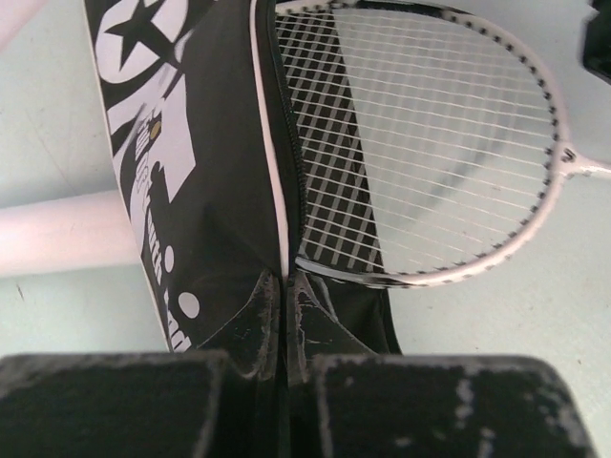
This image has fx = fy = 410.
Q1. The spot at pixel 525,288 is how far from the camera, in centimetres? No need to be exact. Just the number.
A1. 29

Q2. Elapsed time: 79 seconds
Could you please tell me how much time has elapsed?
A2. The elapsed time is 79 seconds.

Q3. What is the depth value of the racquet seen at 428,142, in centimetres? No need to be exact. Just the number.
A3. 32

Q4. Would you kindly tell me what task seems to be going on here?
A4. It looks like a racquet is being put into or taken out of its black zippered cover.

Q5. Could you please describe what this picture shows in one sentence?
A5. A racquet with a pale frame is partly inside a black zippered cover with white printing, above a pale surface, with dark gripper fingers at the bottom of the view.

